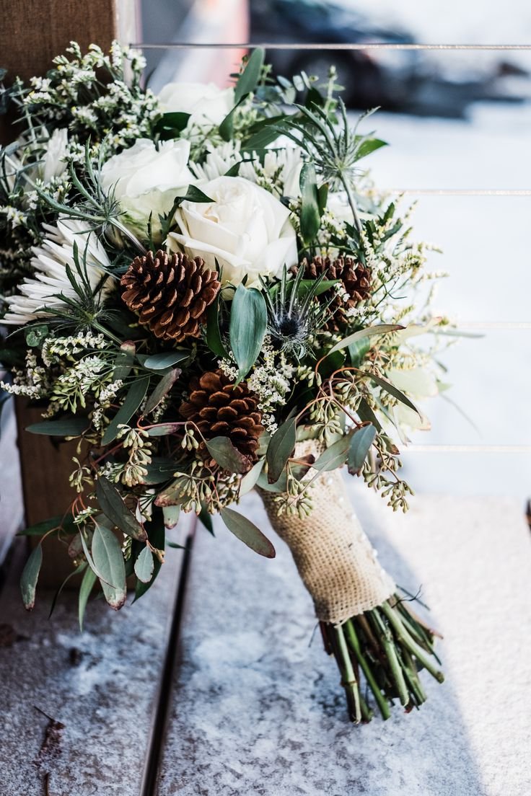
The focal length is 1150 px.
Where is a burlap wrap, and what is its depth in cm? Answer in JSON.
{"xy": [331, 550], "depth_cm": 80.6}
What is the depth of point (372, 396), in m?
0.728
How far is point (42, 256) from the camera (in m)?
0.702
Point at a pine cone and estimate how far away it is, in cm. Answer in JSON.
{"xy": [169, 293], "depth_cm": 67.5}
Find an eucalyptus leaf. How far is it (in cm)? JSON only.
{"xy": [247, 327], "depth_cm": 66.7}
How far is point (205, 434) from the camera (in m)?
0.698
